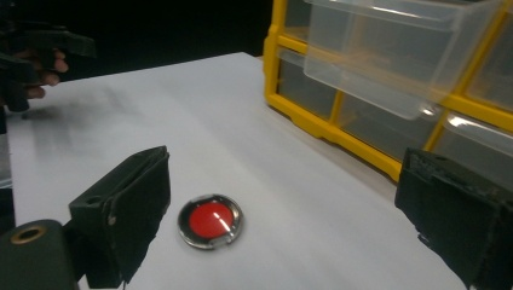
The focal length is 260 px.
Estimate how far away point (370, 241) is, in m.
0.25
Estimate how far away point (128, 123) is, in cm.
39.2
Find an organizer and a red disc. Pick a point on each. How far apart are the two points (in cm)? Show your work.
Organizer: at (392, 54), depth: about 20.1 cm
Red disc: at (211, 220), depth: about 25.0 cm
Offset in the image plane: about 20.4 cm
Depth offset = 25.0 - 20.1 = 4.9 cm
Distance = sqrt(offset in the image plane^2 + depth offset^2) = sqrt(20.4^2 + 4.9^2) = 21.0 cm
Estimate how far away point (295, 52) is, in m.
0.38
